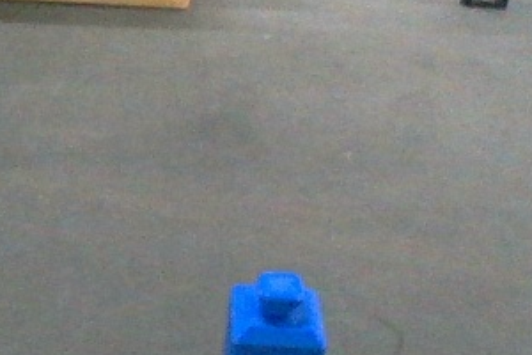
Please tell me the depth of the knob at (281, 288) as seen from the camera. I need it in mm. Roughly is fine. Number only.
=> 344
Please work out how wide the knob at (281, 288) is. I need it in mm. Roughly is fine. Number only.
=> 21
